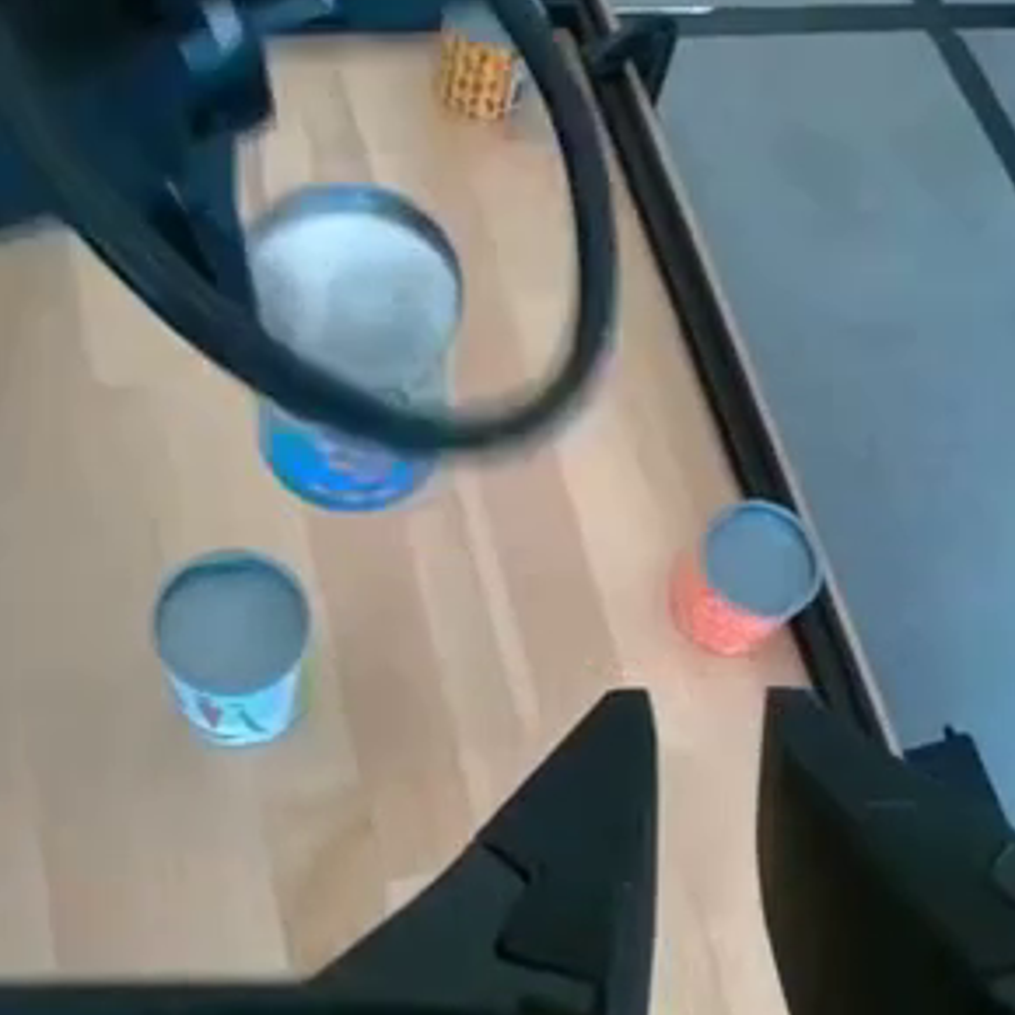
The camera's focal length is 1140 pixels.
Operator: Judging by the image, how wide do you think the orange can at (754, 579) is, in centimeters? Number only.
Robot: 8.1
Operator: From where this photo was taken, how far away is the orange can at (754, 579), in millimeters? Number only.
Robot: 566
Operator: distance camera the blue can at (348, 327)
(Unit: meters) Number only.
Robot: 0.330
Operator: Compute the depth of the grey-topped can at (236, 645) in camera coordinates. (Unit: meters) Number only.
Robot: 0.472
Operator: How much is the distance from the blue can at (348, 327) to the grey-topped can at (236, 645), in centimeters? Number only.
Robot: 19.1
